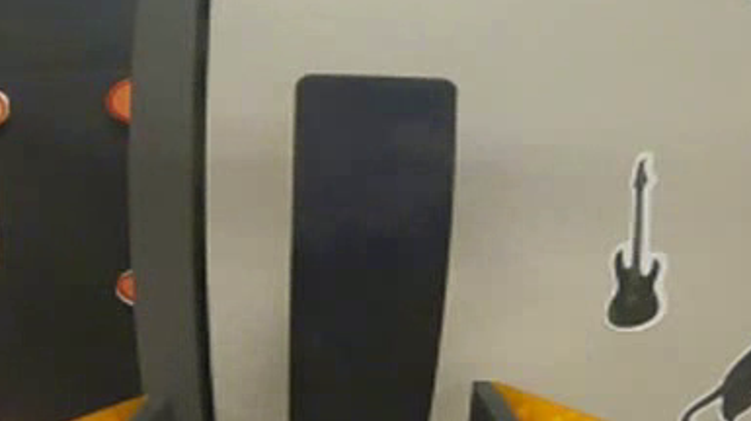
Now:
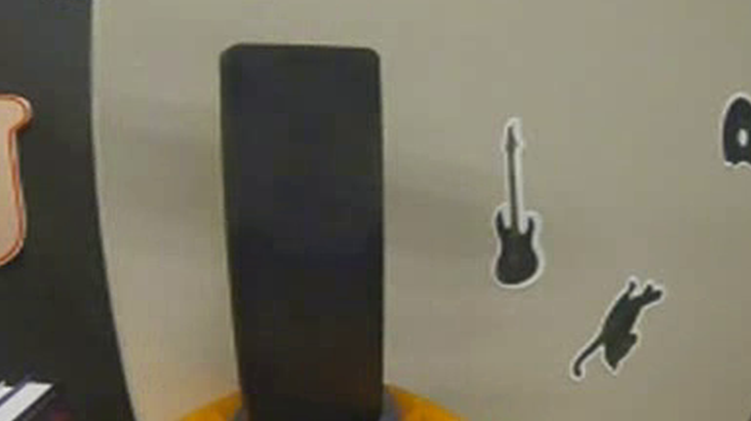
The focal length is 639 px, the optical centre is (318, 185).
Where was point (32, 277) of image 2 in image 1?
[1, 306]
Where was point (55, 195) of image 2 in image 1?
[35, 210]
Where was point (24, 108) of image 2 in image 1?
[1, 103]
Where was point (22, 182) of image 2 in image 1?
out of view
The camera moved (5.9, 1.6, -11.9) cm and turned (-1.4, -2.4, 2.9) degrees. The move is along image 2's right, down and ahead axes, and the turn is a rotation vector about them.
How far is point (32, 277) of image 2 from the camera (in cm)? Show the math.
Match in image 1: (1, 306)
Lens distortion: too large to triangulate
Estimated depth ≈ 77.3 cm
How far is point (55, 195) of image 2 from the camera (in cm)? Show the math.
Match in image 1: (35, 210)
Lens distortion: too large to triangulate
Estimated depth ≈ 76.6 cm
